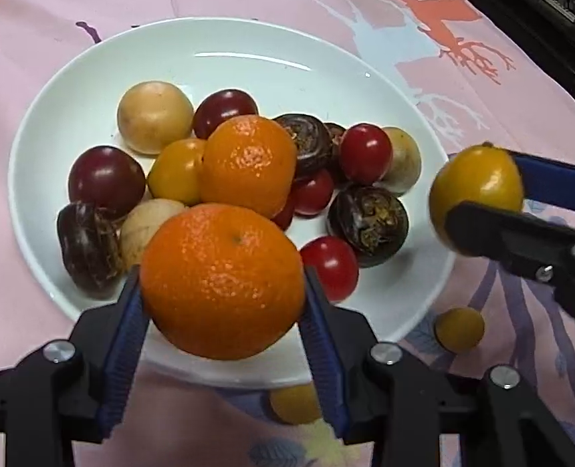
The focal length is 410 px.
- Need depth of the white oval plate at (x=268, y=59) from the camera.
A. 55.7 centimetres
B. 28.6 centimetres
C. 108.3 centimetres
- B. 28.6 centimetres
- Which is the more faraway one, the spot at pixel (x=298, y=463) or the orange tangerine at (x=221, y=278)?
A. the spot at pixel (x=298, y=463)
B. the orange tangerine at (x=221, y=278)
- A. the spot at pixel (x=298, y=463)
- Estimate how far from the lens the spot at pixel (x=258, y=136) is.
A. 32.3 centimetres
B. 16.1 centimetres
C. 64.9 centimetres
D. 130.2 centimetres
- B. 16.1 centimetres
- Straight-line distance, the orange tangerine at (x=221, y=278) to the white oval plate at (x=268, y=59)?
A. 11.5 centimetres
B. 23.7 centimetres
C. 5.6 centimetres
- B. 23.7 centimetres
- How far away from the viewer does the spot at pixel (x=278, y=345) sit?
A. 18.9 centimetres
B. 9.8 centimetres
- A. 18.9 centimetres
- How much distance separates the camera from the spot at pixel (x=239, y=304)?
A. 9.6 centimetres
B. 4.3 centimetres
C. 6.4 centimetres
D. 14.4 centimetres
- A. 9.6 centimetres
